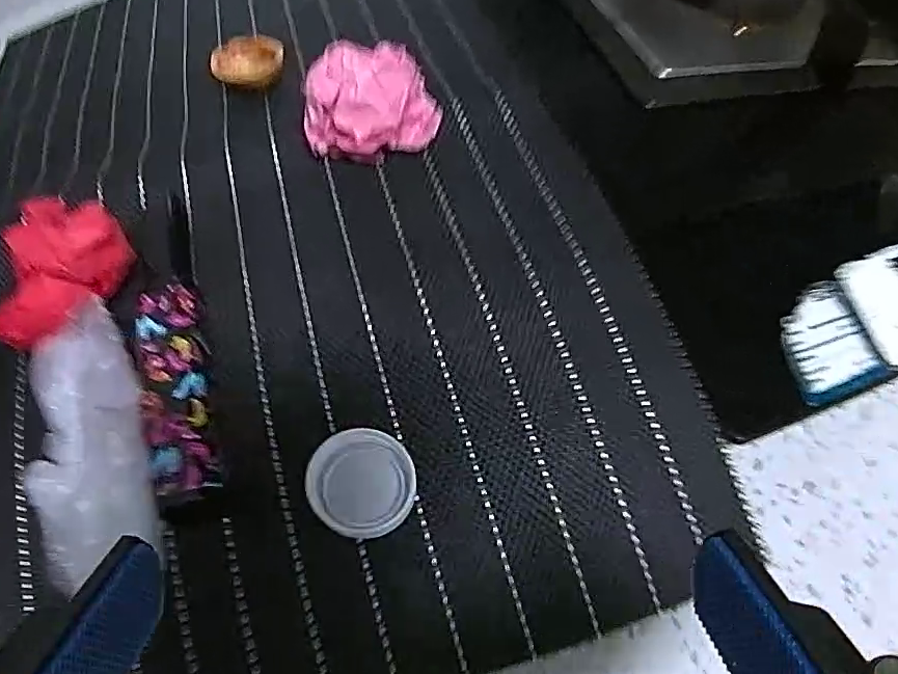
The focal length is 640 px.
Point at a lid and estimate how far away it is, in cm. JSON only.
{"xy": [361, 483], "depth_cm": 18.7}
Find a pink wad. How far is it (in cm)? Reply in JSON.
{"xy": [369, 102], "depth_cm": 22.6}
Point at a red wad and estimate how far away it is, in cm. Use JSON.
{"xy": [60, 265], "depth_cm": 19.2}
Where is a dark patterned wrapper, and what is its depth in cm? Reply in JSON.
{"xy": [180, 384], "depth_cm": 18.6}
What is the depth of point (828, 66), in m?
0.244
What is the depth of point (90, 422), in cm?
16.3
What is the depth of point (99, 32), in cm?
32.6
